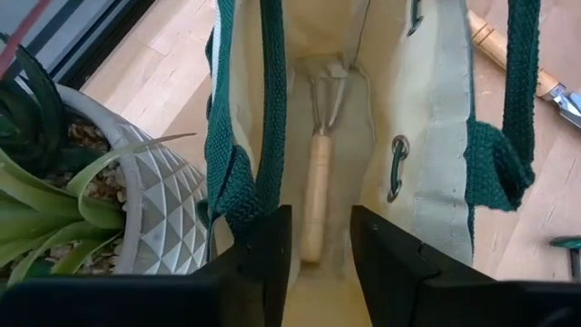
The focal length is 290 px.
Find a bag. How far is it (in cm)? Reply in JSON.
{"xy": [341, 99], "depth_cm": 18.8}
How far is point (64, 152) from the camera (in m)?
0.110
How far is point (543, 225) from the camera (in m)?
0.220
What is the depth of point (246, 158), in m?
0.085
